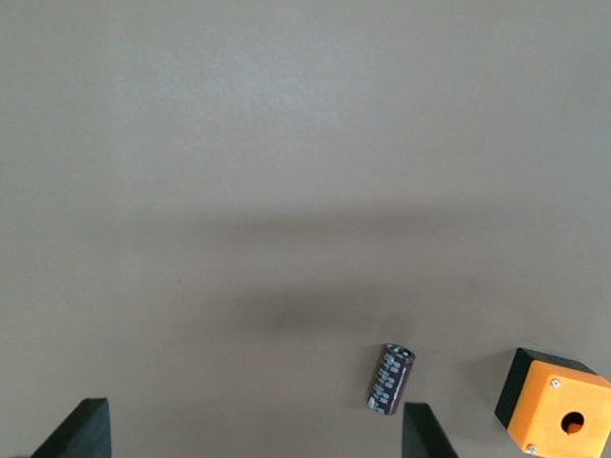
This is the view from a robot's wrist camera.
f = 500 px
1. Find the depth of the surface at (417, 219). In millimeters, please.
473 millimeters
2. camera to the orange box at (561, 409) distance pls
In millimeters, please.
444 millimeters
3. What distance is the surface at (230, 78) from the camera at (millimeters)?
446 millimeters
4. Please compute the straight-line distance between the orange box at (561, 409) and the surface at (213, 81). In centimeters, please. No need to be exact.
43 centimeters
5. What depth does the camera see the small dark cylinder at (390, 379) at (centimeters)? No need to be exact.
47 centimeters
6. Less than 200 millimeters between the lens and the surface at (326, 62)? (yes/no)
No
